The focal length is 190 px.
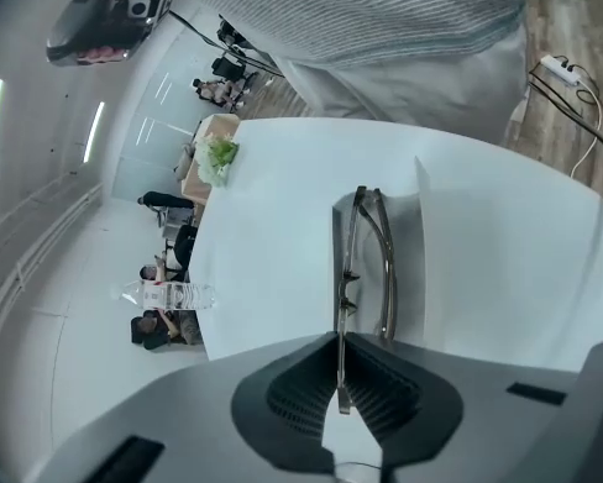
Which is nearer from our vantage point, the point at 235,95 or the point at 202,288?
the point at 202,288

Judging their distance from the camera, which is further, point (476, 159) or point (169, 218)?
point (169, 218)

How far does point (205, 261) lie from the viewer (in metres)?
0.537

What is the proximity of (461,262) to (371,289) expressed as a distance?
7.4 centimetres

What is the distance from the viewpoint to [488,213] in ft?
0.288

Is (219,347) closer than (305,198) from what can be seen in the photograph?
No

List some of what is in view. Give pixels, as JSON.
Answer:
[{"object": "glasses", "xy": [387, 257]}]

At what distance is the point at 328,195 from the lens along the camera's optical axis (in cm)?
20.7

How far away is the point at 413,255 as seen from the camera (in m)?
0.126

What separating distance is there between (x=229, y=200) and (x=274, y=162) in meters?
0.199

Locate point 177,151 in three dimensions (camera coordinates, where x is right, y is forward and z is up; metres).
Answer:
(-3.184, 4.146, 2.209)

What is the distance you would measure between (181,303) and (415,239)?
459 millimetres

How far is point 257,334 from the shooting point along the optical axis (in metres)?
0.274

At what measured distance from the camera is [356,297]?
0.155 meters

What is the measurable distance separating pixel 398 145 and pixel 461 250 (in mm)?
112

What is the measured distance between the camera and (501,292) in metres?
0.076

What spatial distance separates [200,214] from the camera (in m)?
4.255

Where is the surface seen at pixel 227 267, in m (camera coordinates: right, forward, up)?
(-0.157, 0.395, -0.055)
